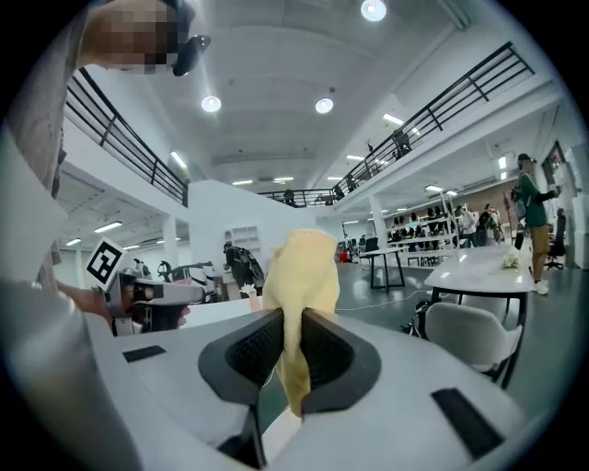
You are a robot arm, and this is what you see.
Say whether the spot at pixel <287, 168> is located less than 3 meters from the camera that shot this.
nope

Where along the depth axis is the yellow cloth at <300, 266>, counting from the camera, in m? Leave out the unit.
0.11

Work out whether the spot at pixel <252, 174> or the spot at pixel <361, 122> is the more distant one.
spot at pixel <252, 174>

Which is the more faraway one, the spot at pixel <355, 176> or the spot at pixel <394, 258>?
spot at pixel <355, 176>

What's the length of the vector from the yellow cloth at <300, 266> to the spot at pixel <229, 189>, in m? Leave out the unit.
4.29

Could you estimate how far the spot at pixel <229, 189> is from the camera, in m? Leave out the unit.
3.68

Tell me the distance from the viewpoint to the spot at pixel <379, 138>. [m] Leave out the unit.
3.83

